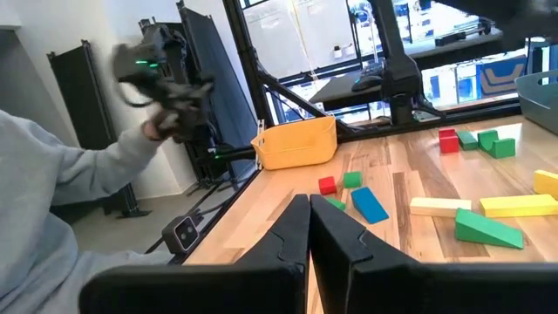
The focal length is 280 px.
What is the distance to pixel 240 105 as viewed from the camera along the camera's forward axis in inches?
108.98

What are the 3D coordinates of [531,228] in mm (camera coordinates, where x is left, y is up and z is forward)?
(-278, -79, 318)

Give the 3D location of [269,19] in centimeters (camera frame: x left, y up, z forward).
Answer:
(15.7, 146.5, 301.3)

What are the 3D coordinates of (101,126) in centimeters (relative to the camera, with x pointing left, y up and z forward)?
(171.2, 29.6, 264.4)

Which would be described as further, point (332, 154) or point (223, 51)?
point (223, 51)

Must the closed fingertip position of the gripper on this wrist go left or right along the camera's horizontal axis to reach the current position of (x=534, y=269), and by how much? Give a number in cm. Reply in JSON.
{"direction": "right", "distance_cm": 2.1}

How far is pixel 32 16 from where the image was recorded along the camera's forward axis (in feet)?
8.177

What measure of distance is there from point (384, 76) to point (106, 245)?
8.598ft

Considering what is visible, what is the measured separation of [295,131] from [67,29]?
2.762 metres

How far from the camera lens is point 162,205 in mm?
2924

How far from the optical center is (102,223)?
9.512 ft

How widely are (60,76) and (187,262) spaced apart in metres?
3.007

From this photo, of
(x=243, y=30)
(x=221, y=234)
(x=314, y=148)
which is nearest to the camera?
(x=221, y=234)

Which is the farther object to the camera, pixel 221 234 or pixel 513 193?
pixel 221 234

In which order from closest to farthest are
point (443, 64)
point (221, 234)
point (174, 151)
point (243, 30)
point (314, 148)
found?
point (221, 234)
point (314, 148)
point (243, 30)
point (443, 64)
point (174, 151)

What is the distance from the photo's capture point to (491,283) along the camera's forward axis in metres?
0.036

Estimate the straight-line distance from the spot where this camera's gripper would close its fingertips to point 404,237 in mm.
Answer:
298

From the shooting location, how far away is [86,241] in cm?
258.3

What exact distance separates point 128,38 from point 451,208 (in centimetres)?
288.2

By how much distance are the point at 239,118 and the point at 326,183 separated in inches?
91.03

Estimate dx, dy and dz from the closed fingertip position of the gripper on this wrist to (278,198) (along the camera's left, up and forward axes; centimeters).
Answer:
(2.2, -6.1, 44.7)

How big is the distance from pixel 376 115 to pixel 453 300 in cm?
89.2

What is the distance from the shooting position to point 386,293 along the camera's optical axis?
0.141 ft

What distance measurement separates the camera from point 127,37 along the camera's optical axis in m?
2.486

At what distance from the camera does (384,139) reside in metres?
0.702

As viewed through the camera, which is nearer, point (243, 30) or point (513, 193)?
point (513, 193)

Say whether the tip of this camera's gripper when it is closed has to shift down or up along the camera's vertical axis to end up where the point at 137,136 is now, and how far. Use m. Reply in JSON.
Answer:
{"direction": "up", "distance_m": 0.058}
